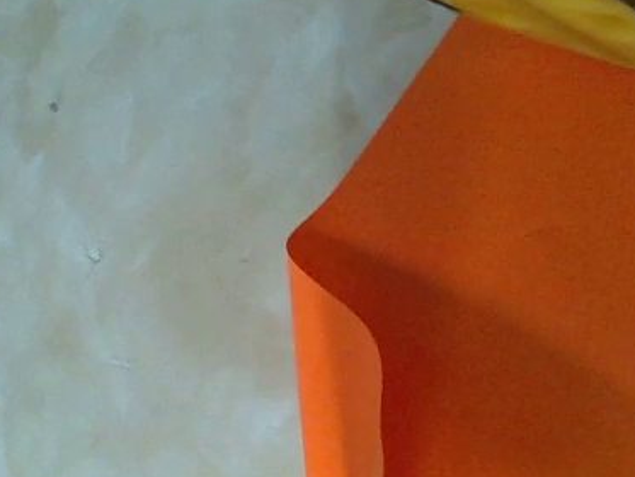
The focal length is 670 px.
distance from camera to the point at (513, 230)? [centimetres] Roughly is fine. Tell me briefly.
Roughly 11 cm.

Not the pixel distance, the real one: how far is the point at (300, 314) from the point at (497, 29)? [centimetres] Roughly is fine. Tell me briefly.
Close to 7 cm.

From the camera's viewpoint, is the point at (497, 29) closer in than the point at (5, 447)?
Yep

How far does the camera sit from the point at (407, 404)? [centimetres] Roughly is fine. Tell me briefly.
The depth is 11 cm.

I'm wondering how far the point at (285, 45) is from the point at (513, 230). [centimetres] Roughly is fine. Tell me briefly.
8 cm

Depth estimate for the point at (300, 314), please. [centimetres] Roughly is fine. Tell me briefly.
13 cm or so.

